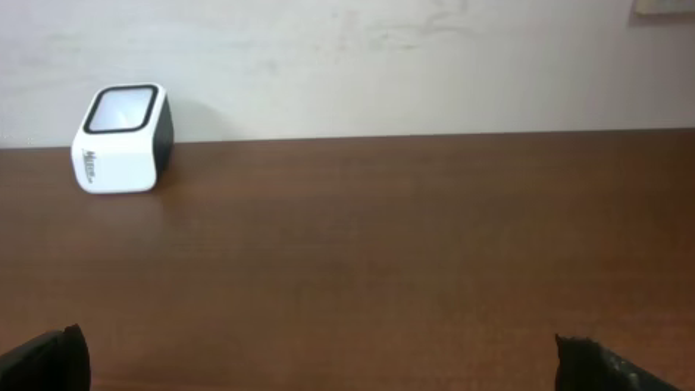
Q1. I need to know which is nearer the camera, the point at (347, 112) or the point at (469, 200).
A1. Going with the point at (469, 200).

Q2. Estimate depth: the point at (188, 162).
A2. The depth is 23.1 inches.

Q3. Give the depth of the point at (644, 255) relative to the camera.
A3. The point at (644, 255) sits about 16.1 inches away.

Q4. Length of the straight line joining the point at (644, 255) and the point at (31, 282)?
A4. approx 20.3 inches

